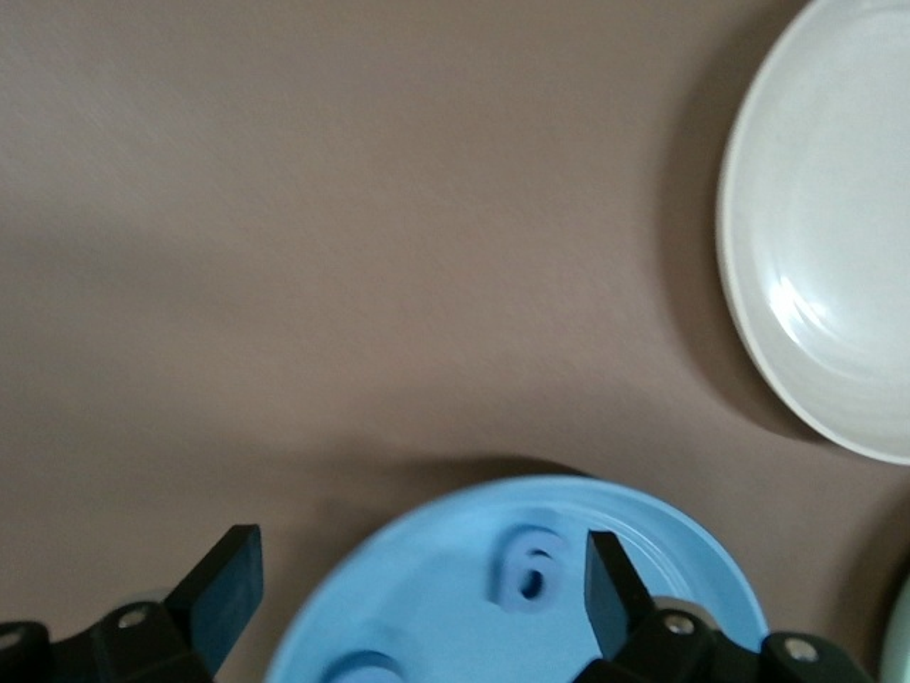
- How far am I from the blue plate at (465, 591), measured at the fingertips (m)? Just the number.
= 0.062
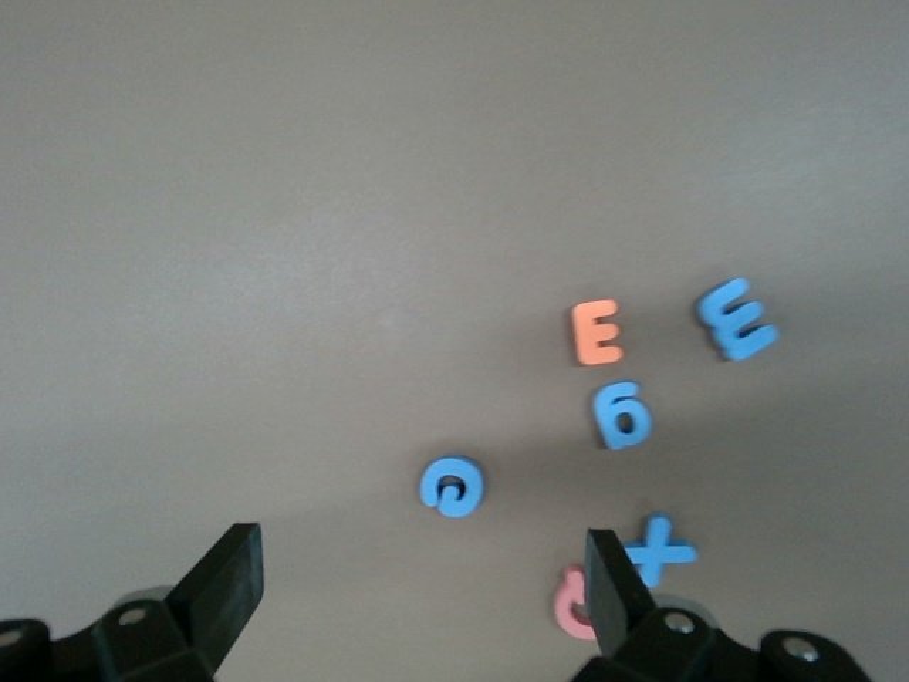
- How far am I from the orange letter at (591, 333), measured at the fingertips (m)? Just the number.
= 0.154
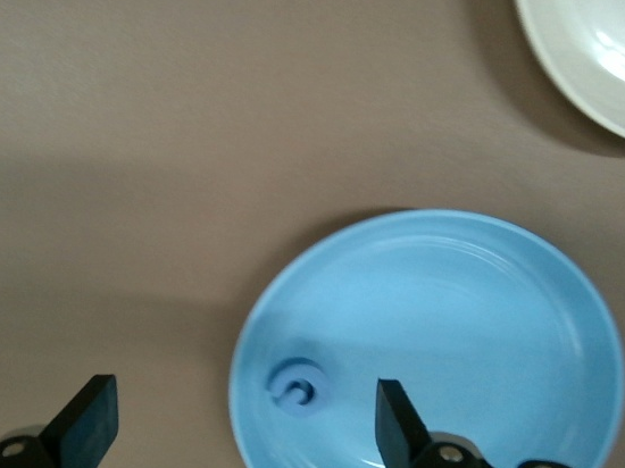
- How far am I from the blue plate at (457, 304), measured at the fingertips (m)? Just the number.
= 0.132
